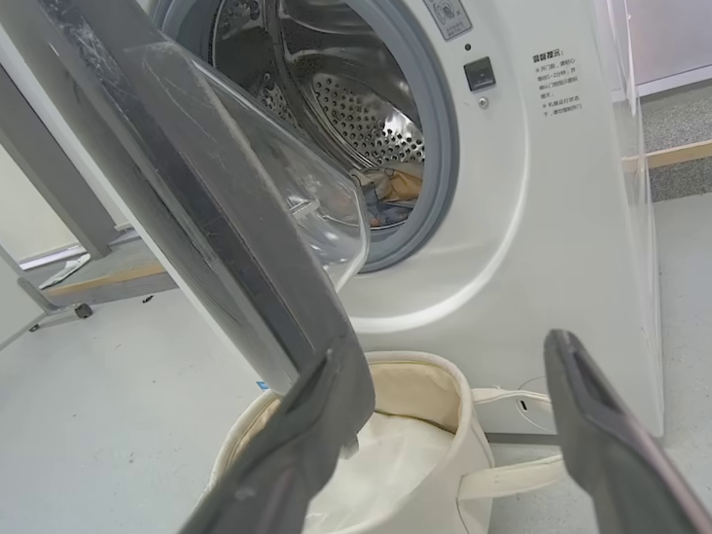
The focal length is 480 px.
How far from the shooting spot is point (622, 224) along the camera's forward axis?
0.39 m

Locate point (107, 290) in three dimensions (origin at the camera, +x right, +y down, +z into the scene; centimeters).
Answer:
(-103.0, 10.3, 224.8)

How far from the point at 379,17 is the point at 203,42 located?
0.23 meters

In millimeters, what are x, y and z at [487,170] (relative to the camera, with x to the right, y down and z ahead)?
(122, -90, 439)

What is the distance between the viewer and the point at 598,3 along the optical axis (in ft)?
1.06

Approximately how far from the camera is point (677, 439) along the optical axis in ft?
1.74

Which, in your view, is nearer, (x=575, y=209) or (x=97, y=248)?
(x=575, y=209)

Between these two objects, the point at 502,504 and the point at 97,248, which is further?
the point at 97,248

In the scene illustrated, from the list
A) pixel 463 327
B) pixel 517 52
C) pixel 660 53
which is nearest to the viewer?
pixel 517 52

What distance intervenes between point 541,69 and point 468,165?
11.7 centimetres

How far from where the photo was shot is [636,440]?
7.1 cm

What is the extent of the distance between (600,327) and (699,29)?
3.311ft

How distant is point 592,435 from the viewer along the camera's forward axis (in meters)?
0.08

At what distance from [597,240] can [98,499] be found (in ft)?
3.46

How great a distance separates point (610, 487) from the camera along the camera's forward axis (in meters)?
0.07

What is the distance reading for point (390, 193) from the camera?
665mm

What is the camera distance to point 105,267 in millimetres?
2312

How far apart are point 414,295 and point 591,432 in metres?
0.50

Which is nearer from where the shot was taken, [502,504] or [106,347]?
[502,504]

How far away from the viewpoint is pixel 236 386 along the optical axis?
1154 millimetres

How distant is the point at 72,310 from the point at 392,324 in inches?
85.55

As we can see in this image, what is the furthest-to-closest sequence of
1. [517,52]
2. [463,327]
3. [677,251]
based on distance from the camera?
1. [677,251]
2. [463,327]
3. [517,52]

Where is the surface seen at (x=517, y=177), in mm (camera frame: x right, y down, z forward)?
(147, -82, 426)
